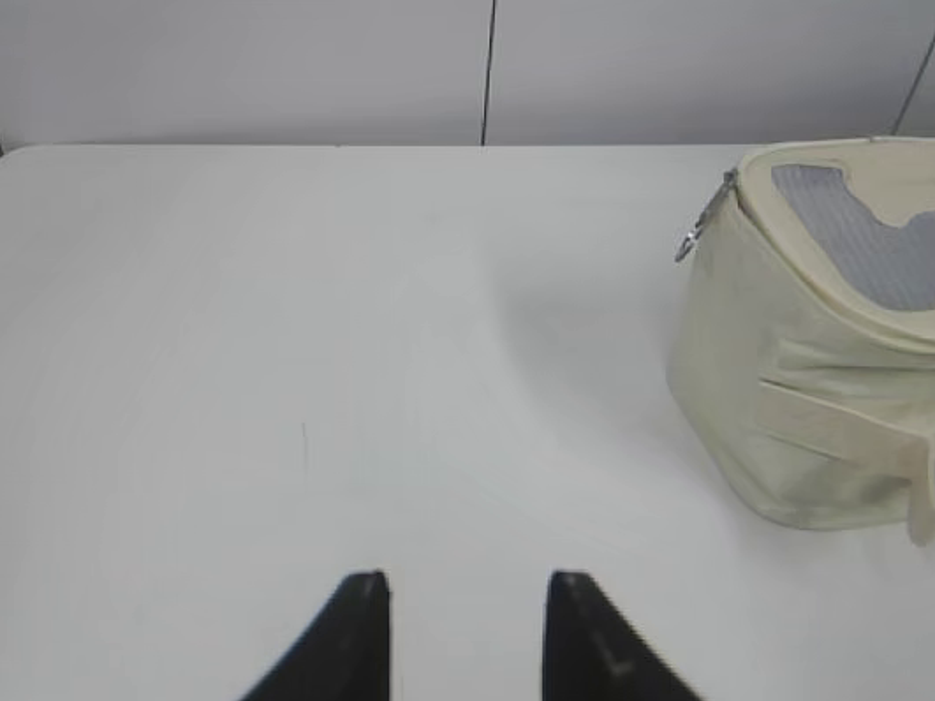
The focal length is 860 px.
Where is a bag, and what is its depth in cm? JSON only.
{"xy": [835, 388], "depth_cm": 35.8}
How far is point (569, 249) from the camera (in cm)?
56.8
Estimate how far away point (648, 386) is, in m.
0.480
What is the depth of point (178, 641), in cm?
35.8
